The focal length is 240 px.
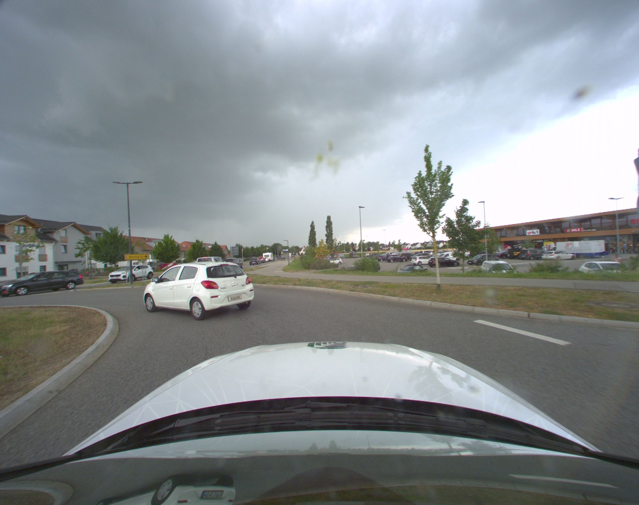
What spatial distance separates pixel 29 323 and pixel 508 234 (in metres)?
94.6

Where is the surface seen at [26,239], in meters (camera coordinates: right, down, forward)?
(-34.79, -1.36, 28.01)

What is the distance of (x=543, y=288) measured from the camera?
27.3ft

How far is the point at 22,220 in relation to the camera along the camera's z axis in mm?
32811

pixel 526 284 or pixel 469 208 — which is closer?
pixel 526 284

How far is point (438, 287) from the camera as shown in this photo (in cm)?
898

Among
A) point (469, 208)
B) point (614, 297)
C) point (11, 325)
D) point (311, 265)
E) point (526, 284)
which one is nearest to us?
point (11, 325)

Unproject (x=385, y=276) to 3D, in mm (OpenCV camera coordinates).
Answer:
(3798, 1554, 14858)

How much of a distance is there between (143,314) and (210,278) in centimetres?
314

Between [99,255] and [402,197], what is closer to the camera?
[402,197]

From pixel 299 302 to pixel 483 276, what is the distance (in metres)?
10.1

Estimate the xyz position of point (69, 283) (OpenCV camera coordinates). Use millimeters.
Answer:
(-20060, 2516, 18858)

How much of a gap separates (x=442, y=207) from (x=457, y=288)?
3116mm

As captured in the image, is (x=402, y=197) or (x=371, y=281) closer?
(x=402, y=197)

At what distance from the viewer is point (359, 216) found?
29993 millimetres

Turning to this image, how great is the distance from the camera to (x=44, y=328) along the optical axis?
223 inches

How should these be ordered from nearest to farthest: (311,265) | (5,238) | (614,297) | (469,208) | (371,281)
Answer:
(614,297) → (371,281) → (469,208) → (311,265) → (5,238)

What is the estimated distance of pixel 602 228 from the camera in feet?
169

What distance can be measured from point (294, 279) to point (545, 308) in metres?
12.0

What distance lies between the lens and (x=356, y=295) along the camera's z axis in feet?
29.7

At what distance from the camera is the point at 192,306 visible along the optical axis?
20.3ft

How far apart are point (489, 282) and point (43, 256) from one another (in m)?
55.6

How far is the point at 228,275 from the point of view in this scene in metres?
6.56
